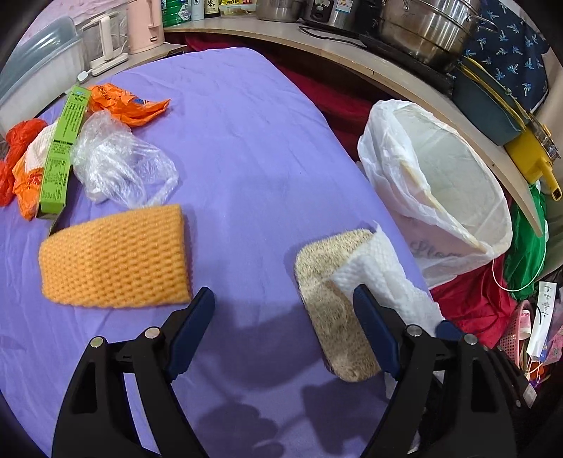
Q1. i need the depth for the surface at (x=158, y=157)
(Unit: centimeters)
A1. 14.4 cm.

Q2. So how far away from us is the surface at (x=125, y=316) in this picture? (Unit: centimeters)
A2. 10.4 cm.

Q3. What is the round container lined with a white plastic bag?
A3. A trash bin

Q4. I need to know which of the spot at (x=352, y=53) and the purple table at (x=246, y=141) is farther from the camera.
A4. The spot at (x=352, y=53).

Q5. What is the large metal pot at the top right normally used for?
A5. Cooking food

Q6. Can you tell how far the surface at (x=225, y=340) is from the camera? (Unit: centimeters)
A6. 11.1 cm.

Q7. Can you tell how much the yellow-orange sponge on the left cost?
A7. No, the photo can't show its price.

